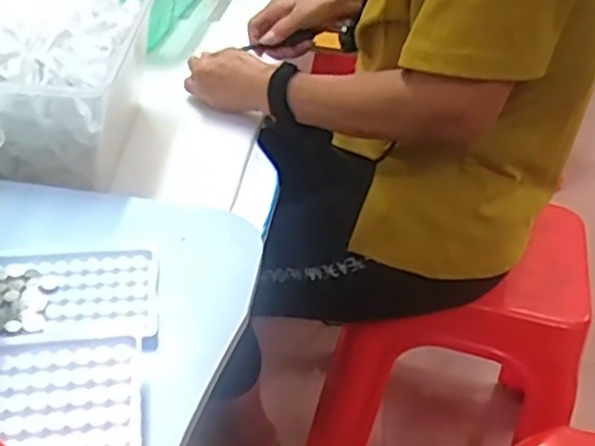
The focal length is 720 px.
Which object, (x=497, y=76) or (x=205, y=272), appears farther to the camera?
(x=497, y=76)

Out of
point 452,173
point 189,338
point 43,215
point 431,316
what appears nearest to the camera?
point 189,338

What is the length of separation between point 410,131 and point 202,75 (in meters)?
0.271

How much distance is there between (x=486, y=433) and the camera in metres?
1.370

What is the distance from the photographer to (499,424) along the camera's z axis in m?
1.374

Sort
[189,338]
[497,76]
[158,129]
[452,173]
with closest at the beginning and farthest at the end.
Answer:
[189,338]
[497,76]
[452,173]
[158,129]

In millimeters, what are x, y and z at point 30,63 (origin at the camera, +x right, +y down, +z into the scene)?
(-226, -136, 614)

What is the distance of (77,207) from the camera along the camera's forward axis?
589 millimetres

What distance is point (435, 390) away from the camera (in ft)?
4.758

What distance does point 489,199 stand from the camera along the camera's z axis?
2.595 ft

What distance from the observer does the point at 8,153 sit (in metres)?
0.636

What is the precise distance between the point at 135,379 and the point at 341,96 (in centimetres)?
38.2

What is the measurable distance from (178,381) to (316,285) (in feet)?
1.365

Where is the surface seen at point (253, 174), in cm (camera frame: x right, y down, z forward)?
(-5.0, -5.4, 80.7)

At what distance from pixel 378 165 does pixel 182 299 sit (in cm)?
36.2

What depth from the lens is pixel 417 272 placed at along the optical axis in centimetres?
82.1

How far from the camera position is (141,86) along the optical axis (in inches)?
33.94

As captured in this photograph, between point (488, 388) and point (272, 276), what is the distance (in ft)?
2.427

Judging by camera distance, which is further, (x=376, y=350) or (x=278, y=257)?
(x=376, y=350)

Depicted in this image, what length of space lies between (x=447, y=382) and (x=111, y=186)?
879mm

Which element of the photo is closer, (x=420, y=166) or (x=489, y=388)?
(x=420, y=166)

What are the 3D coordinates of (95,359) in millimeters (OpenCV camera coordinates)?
(-125, 85, 448)

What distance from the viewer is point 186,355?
0.487 meters
